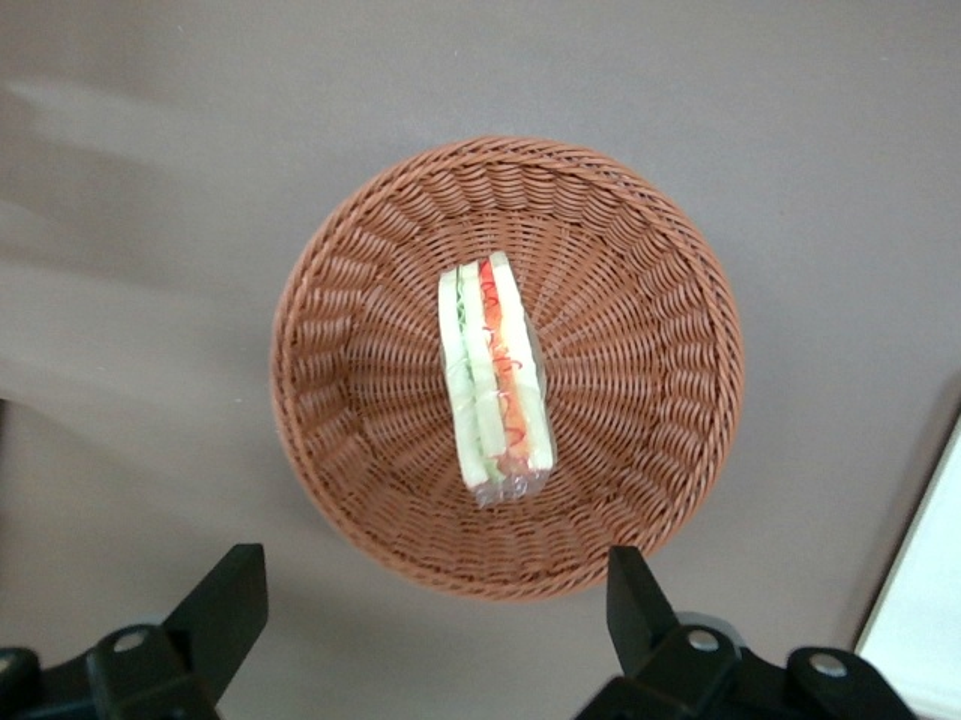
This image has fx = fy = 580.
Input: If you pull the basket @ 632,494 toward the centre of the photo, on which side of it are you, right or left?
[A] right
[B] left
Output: B
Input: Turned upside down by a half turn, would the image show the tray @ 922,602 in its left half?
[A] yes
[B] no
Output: A
